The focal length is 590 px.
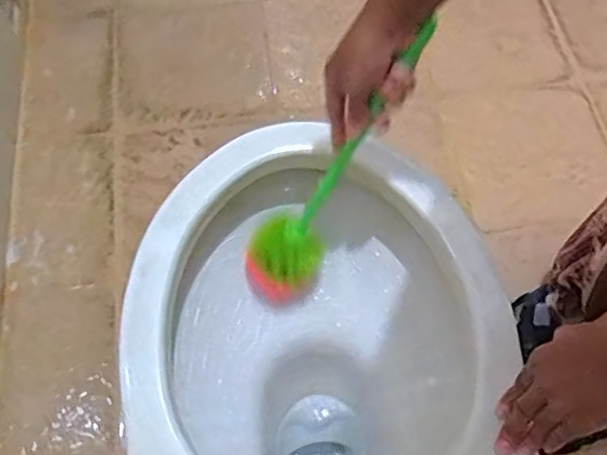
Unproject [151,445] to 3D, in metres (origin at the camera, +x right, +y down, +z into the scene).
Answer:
(-0.128, 0.184, 0.499)

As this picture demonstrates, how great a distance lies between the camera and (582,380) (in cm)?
41.7

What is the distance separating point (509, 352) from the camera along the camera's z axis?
20.93 inches

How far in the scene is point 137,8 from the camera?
1.231 m

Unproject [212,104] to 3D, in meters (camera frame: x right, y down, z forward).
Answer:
(-0.175, -0.237, 1.137)

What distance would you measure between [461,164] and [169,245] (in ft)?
2.257

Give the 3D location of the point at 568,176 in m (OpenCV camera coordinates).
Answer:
(0.480, -0.092, 1.069)

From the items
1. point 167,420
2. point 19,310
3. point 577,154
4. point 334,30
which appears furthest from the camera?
point 334,30

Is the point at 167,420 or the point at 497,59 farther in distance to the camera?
the point at 497,59

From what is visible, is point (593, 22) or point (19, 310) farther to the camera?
point (593, 22)

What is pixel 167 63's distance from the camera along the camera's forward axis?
46.05 inches

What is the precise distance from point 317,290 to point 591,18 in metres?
1.001

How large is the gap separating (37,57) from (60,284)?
1.575 feet

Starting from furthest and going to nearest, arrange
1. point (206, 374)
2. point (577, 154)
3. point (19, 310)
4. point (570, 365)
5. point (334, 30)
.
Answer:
point (334, 30)
point (577, 154)
point (19, 310)
point (206, 374)
point (570, 365)

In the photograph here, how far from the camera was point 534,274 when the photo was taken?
3.185 ft

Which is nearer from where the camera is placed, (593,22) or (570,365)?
(570,365)

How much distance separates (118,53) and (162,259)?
2.447 ft

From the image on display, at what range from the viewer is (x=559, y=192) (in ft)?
3.453

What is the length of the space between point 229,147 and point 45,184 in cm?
59.4

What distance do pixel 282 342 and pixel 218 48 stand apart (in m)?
0.749

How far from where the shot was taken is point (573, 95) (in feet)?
3.830

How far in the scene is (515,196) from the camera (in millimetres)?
1056

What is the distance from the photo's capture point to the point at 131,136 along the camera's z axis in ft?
3.609
